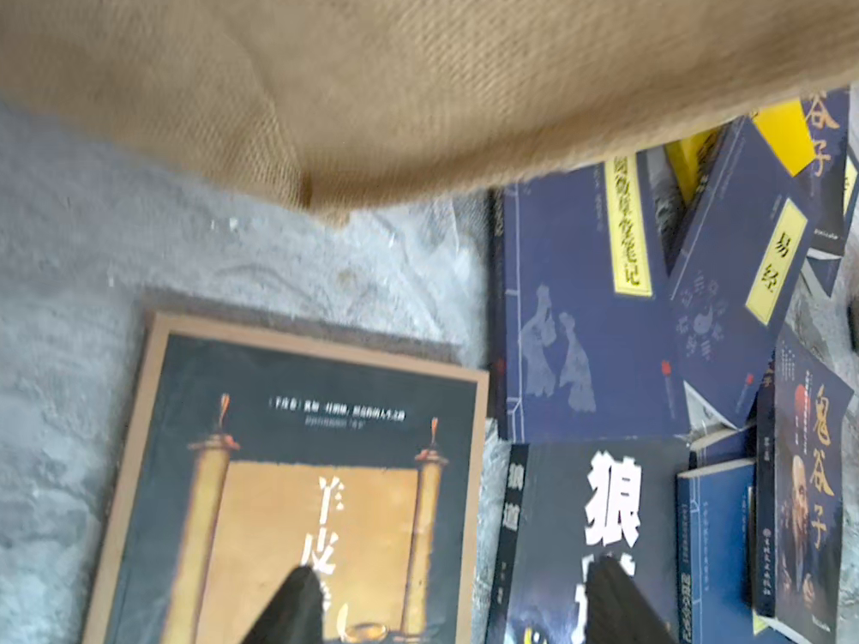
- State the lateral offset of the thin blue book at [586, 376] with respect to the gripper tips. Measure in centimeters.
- Right: 7.1 centimeters
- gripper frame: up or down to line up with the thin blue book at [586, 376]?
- Down
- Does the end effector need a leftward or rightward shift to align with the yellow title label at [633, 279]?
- Right
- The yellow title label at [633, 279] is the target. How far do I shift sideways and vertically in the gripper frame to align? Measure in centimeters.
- Right: 10.8 centimeters, down: 8.1 centimeters
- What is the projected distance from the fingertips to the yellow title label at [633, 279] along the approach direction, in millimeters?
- 243 millimeters
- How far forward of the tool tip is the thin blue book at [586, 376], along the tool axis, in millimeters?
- 187 millimeters
